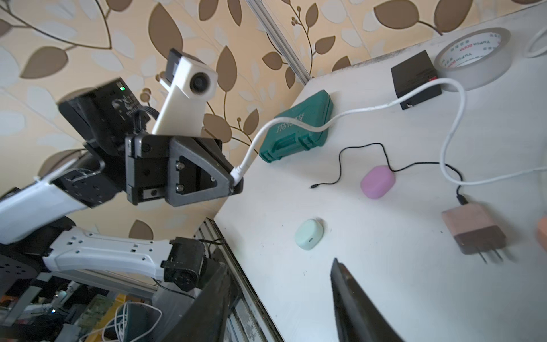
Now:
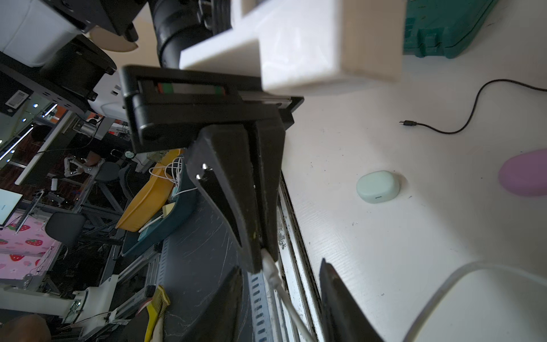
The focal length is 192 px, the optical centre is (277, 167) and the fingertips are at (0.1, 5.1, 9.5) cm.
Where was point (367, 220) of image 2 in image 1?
[311, 263]
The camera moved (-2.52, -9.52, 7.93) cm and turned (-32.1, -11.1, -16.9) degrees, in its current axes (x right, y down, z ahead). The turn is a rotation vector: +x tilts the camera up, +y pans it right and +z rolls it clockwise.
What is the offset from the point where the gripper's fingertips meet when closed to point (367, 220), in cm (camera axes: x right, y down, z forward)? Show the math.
In image 1: (311, 263)
Lens distortion: small
Corrected for the turn = (311, 263) rotated by (32.1, 11.1, 16.9) degrees = (333, 161)
Parallax in y = 161 - 220 = -59 px
Pixels from centre = 161 - 167 = -6 px
Depth = (focal length · move down - pixels from centre · move ahead) / parallax = (192 · (-9.52) - (-6) · 7.93) / (-59) = (-1827.84 - (-47.58)) / (-59) = -1780.26 / (-59) = 30.2 cm
Right of the camera ≈ 14.1 cm
Down from the camera ≈ 7.7 cm
Offset = (right, down, depth) - fingertips = (14.1, 7.7, 30.2) - (0.1, 5.1, 9.5) = (14.0, 2.6, 20.7) cm
Between the fingers? no
